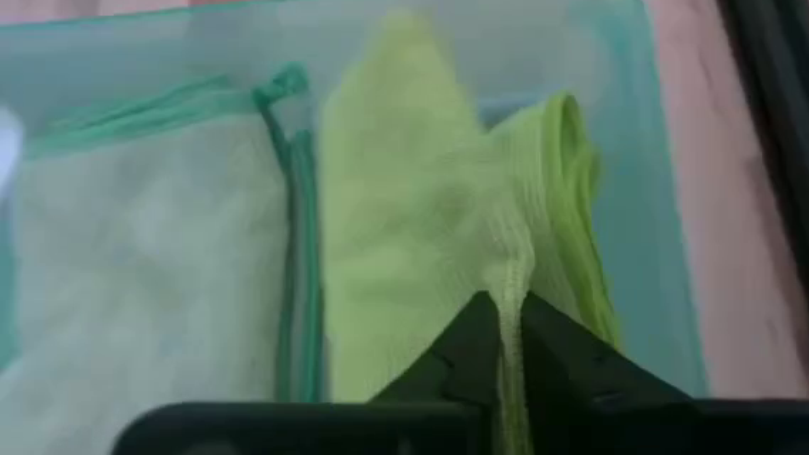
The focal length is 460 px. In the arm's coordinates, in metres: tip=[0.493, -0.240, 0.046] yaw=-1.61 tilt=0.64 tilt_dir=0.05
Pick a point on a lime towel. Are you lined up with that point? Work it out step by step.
Lime towel: at (411, 241)
Spot straight below the gripper: (500, 306)
Offset right in the image ~ -0.022 m
Offset up in the image ~ 0.017 m
Image right, in the arm's axes = (cos(yaw), sin(yaw)) = (cos(-1.61), sin(-1.61)) = (-0.039, -0.999)
Image up, in the arm's axes = (-sin(yaw), cos(yaw)) = (0.999, -0.039)
Move = offset right * image right + offset up * image up = -0.022 * (-0.039, -0.999) + 0.017 * (0.999, -0.039) = (0.018, 0.021) m
Target = tip + move = (0.493, -0.240) + (0.018, 0.021) = (0.511, -0.219) m
Distance to move = sqrt(0.018**2 + 0.021**2) = 0.028 m
Lined up (within 0.02 m)? 0.028 >= 0.02, so no
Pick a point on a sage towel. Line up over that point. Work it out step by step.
Sage towel: at (144, 283)
Spot straight below the gripper: (500, 306)
Offset right in the image ~ -0.108 m
Offset up in the image ~ 0.010 m
Image right, in the arm's axes = (cos(yaw), sin(yaw)) = (cos(-1.61), sin(-1.61)) = (-0.039, -0.999)
Image up, in the arm's axes = (-sin(yaw), cos(yaw)) = (0.999, -0.039)
Move = offset right * image right + offset up * image up = -0.108 * (-0.039, -0.999) + 0.010 * (0.999, -0.039) = (0.014, 0.108) m
Target = tip + move = (0.493, -0.240) + (0.014, 0.108) = (0.507, -0.132) m
Distance to move = sqrt(0.014**2 + 0.108**2) = 0.109 m
Lined up to begin with (within 0.02 m)? 0.109 >= 0.02, so no
